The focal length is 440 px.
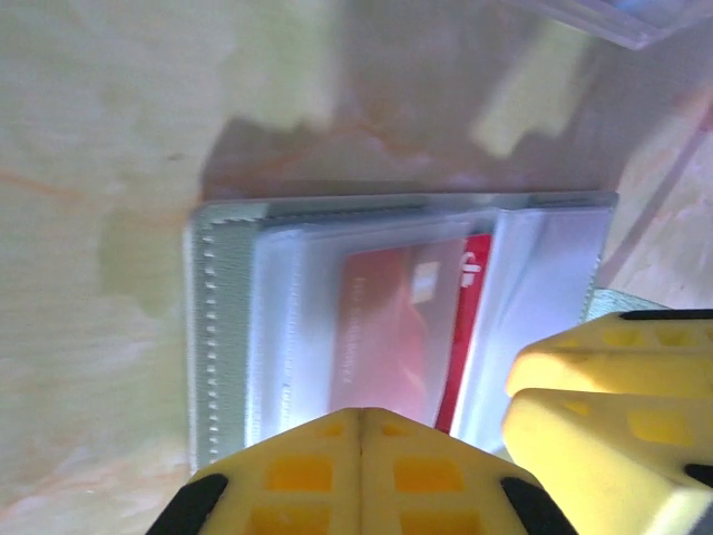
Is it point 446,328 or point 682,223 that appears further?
point 682,223

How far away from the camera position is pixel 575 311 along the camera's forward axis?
0.18 metres

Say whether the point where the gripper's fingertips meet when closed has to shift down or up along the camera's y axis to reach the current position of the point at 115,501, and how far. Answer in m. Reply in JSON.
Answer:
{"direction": "down", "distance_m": 0.019}

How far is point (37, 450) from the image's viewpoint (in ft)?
0.25

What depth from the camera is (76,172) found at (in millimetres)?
67

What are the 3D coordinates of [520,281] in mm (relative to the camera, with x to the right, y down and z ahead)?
(54, 5, 144)

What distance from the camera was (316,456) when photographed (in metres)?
0.07

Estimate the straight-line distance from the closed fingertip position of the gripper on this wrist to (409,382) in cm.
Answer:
3.3

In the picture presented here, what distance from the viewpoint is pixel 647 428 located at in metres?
0.09

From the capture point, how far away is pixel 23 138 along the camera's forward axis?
0.203 ft

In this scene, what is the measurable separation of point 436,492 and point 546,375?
0.07m

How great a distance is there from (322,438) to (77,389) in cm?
4.5

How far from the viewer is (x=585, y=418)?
90 mm

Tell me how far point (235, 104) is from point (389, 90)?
3.5 centimetres

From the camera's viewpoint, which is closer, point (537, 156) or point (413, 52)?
point (413, 52)

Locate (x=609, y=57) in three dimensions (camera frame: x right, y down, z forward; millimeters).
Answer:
(82, -68, 141)

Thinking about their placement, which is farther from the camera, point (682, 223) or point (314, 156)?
point (682, 223)

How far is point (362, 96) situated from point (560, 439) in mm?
84

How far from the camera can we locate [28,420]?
75 mm

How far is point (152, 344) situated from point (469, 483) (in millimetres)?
61

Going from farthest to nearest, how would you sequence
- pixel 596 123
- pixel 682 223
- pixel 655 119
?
pixel 682 223
pixel 655 119
pixel 596 123

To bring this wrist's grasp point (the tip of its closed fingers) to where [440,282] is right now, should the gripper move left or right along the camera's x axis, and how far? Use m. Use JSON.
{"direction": "right", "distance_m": 0.022}

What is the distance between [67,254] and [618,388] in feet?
0.41

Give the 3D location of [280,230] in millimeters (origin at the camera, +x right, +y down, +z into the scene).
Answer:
(-15, -7, 88)

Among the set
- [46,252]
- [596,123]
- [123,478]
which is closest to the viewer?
[46,252]

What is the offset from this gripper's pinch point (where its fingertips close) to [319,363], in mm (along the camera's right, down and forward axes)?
(-10, -7, 8)

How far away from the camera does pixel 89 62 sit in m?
0.06
